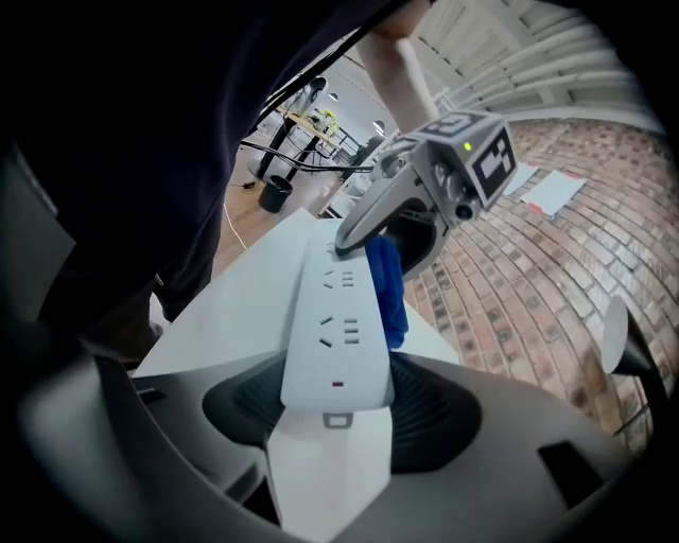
Between the spot at [331, 214] and the spot at [279, 233], what's closest to the camera?
The nearer one is the spot at [279, 233].

Could you estimate how far the spot at [382, 259] is from the camera?
That's 0.149 meters.

How far into the scene is the spot at [315, 404], counting from the camera?
Estimated at 0.061 meters.

Compare the spot at [307, 283] with the spot at [346, 192]: which one is closer to the camera?
The spot at [307, 283] is in front.

Tell me the distance from the viewpoint to the spot at [263, 197].
1.243 meters, roughly.

How far would I have to move to get from the spot at [279, 233] to the spot at [263, 197] in a straight line?
Just about 1.340 meters.

